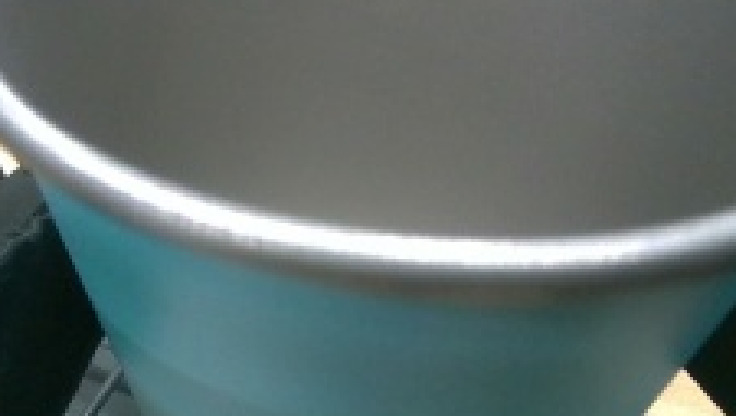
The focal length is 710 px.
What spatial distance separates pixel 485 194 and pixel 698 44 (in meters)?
0.046

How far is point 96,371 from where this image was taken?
0.598 ft

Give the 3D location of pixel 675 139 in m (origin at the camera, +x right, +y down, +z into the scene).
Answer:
(0.037, -0.008, 0.088)

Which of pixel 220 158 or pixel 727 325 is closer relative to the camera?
pixel 727 325

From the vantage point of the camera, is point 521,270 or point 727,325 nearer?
point 521,270

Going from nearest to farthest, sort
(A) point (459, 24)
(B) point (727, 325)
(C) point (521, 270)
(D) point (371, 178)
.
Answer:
1. (C) point (521, 270)
2. (B) point (727, 325)
3. (A) point (459, 24)
4. (D) point (371, 178)

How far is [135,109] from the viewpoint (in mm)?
89

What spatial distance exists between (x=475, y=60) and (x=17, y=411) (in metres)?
0.079

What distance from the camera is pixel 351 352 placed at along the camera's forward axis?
0.049 meters

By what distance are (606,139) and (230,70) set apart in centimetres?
5.4

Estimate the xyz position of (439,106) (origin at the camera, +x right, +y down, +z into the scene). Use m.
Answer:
(0.012, -0.017, 0.119)

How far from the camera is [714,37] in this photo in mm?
83

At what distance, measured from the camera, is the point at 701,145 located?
0.276ft

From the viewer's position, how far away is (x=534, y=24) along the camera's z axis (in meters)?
0.101

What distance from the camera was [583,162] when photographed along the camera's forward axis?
102 mm

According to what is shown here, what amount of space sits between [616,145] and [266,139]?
54 mm

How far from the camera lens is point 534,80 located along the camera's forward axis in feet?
0.346
